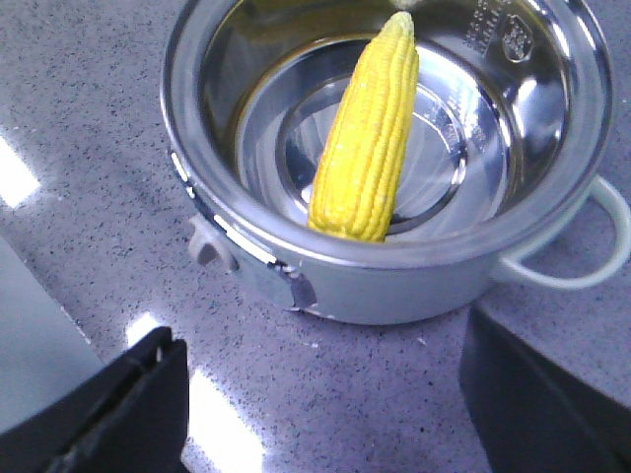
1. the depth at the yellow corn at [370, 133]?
About 295 millimeters
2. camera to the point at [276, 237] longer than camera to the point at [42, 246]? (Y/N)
N
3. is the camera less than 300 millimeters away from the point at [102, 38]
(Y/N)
N
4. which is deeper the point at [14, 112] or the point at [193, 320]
The point at [14, 112]
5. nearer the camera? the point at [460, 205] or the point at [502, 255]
The point at [502, 255]
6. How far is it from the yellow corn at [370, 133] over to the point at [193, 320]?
About 180 millimeters
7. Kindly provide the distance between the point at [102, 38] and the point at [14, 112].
About 101 millimeters
